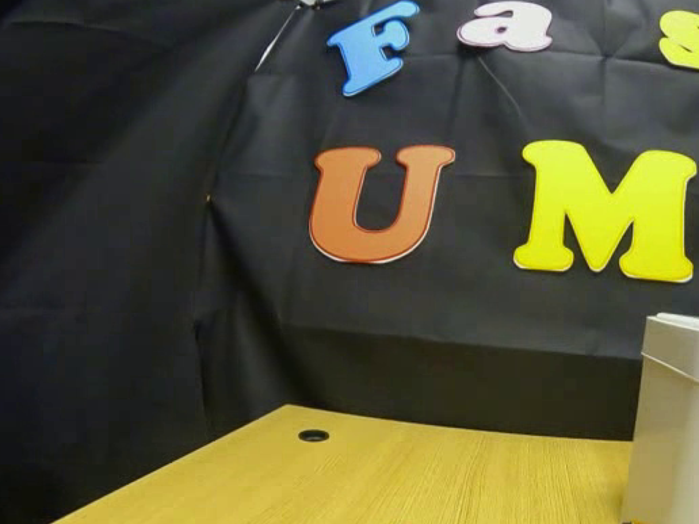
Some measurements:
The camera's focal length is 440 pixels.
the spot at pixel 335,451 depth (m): 0.605
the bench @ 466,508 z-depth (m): 0.407
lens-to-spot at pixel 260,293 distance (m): 0.932
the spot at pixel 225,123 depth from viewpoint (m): 1.040
